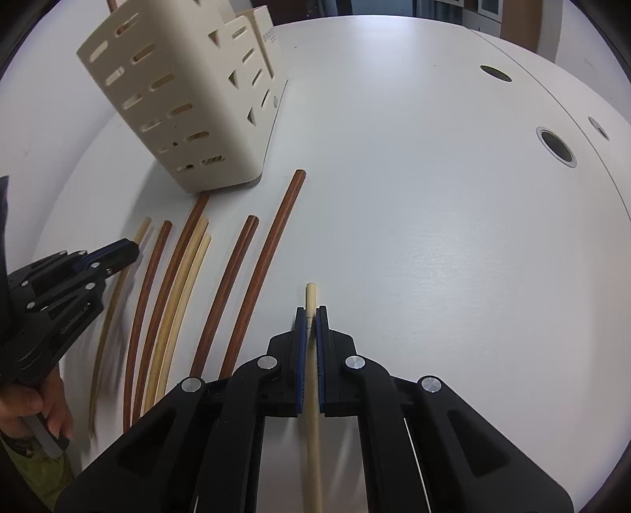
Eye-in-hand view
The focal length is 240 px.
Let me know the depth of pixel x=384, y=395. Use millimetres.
approximately 60mm
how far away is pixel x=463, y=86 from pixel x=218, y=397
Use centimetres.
approximately 36.1cm
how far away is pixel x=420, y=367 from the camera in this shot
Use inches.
approximately 4.3in
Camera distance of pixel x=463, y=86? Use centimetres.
approximately 19.9cm
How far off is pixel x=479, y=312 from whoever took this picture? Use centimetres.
approximately 11.3cm
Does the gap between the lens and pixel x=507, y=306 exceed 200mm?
no
